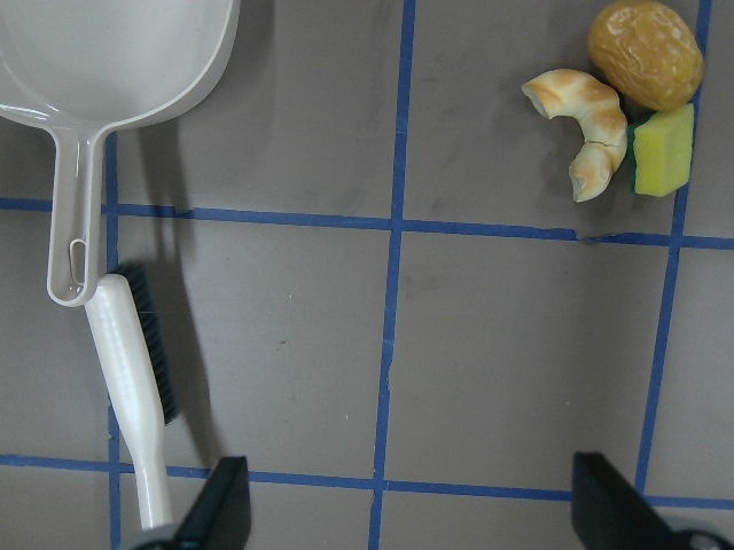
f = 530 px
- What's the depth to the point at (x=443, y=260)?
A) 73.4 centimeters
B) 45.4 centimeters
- B
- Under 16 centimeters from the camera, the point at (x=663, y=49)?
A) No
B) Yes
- A
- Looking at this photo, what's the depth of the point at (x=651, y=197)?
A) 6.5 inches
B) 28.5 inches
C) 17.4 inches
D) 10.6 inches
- C
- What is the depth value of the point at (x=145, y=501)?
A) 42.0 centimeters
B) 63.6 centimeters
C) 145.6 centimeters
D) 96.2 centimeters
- A
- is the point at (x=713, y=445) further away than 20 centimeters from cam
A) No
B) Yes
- B
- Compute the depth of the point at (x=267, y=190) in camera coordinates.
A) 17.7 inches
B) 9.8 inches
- A
